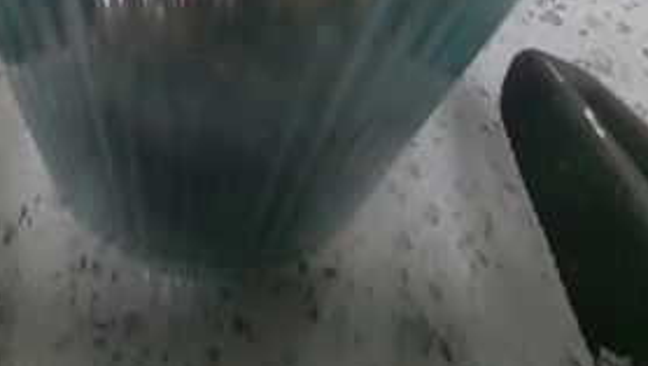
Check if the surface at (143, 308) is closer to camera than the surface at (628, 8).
yep
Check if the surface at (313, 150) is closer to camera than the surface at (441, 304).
yep
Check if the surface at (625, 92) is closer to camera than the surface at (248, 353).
nope
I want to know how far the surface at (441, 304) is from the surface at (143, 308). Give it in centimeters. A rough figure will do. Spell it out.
five centimetres
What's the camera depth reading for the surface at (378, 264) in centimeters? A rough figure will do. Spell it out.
fifteen centimetres
